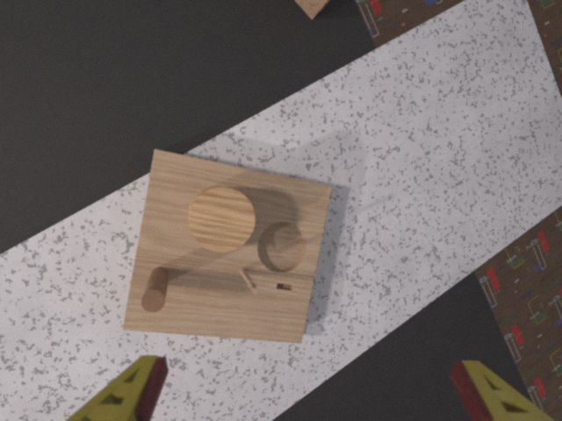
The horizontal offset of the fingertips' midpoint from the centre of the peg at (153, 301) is 5.4cm.
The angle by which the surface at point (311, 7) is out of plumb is 0°.
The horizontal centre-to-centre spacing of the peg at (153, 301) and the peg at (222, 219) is 6.2cm.
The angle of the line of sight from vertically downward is 16°.
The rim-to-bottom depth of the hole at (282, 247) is 0.9cm.
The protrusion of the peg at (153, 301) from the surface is 6.0cm.
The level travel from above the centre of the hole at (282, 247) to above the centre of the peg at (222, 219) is 5.9cm.
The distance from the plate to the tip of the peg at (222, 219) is 3.9cm.
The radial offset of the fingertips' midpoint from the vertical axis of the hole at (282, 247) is 4.6cm.
